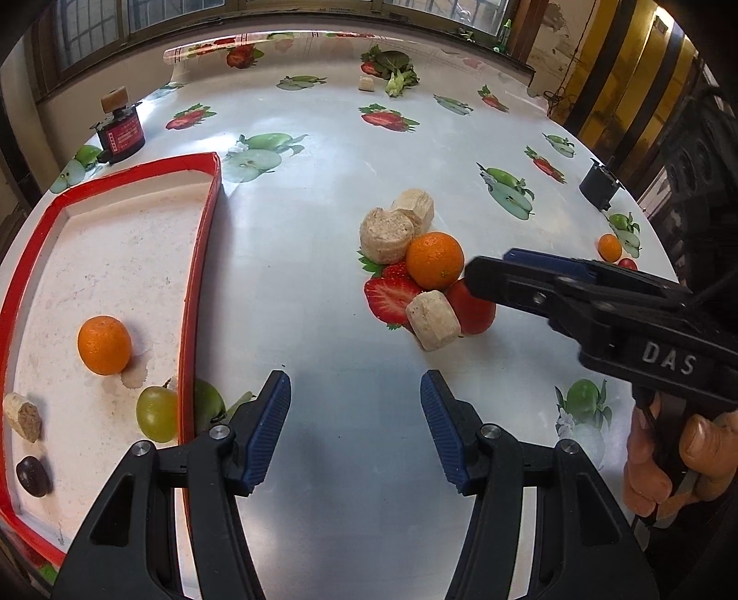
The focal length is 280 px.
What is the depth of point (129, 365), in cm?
12.6
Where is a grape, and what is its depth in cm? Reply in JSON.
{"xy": [157, 403], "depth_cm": 10.2}
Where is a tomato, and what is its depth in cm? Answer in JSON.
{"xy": [475, 313], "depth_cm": 15.2}
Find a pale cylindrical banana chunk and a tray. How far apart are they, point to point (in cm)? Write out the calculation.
Pale cylindrical banana chunk: pixel (385, 232), depth: about 16.7 cm
Tray: pixel (119, 244), depth: about 16.4 cm
Difference in the image plane: about 20.5 cm
Depth difference = 16.7 - 16.4 = 0.3 cm
Distance = sqrt(difference in the image plane^2 + depth difference^2) = sqrt(20.5^2 + 0.3^2) = 20.5 cm
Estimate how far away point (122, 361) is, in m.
0.12
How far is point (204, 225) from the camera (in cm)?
15.2
